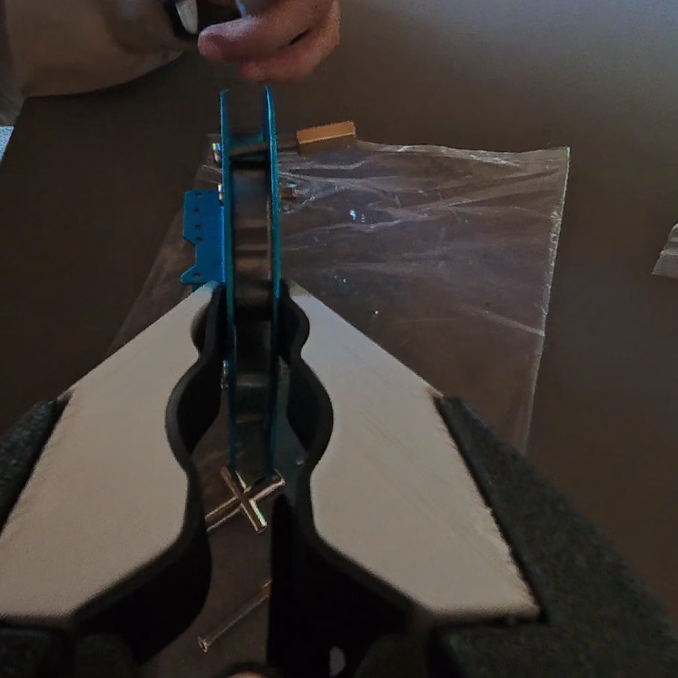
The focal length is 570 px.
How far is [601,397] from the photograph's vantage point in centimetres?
21.6

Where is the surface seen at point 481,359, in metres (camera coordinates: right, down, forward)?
(0.051, 0.008, 0.228)

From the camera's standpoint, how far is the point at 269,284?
12.7 cm

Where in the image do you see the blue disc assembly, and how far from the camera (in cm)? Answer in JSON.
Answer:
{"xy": [247, 253], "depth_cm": 12.9}

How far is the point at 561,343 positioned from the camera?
229mm

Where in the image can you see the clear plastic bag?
(419, 225)

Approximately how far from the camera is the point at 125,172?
0.311m

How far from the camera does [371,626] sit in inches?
2.70

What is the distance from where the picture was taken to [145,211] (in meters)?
0.292

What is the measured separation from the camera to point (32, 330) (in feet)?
0.847

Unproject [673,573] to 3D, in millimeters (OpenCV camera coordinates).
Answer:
(96, 70, 185)

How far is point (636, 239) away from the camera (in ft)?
0.822

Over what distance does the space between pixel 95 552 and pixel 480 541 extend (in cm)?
4.8
